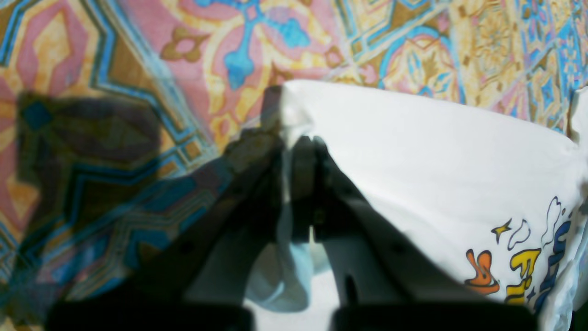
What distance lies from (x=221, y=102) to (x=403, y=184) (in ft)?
0.423

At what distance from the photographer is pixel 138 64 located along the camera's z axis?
0.313 ft

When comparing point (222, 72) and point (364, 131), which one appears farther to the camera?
point (364, 131)

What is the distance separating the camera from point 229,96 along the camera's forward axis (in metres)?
0.113

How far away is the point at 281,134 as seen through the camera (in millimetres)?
126

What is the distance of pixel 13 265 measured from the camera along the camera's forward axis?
8.8 centimetres

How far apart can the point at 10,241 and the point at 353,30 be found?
0.175m

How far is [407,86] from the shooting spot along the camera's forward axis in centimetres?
15.9

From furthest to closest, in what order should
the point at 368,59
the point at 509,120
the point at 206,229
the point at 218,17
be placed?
the point at 509,120, the point at 368,59, the point at 218,17, the point at 206,229

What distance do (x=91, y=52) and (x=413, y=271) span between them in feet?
0.408

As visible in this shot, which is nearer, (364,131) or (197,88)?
(197,88)

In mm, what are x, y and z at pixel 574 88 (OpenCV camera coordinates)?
(322, -92, 284)

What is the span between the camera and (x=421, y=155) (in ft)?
0.560

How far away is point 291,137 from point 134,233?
0.263 feet

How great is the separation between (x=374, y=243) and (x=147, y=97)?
98mm

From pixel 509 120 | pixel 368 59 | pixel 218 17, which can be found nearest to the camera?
pixel 218 17

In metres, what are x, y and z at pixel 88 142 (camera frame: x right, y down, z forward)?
(-0.078, -0.009, 0.092)

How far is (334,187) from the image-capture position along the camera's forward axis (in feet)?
0.282

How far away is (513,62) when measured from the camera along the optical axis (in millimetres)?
215

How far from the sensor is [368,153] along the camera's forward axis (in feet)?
0.497

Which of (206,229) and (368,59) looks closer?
(206,229)

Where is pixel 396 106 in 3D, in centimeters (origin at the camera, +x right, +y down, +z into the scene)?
(5.9, -3.7, 15.1)

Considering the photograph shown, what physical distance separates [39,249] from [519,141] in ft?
1.068
